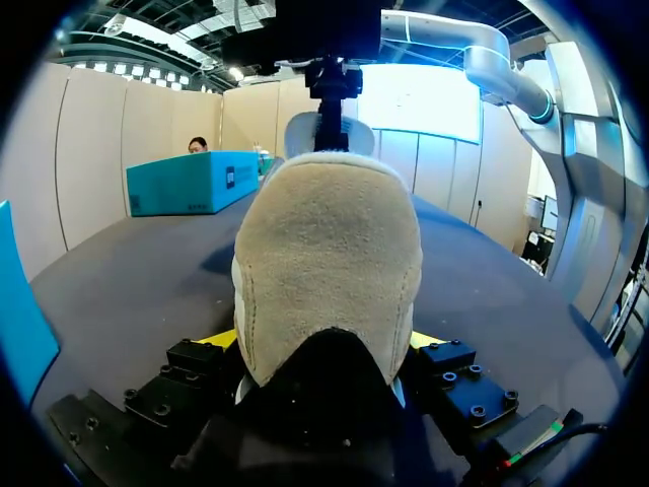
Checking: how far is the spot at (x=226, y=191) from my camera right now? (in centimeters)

48.4 cm

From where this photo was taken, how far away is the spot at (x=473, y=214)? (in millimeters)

2033 mm

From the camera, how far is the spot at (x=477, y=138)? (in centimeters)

118.3 cm

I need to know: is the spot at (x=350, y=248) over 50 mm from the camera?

Yep

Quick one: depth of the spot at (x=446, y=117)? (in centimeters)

124.8 cm

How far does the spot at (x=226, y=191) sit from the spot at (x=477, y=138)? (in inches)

69.1 in

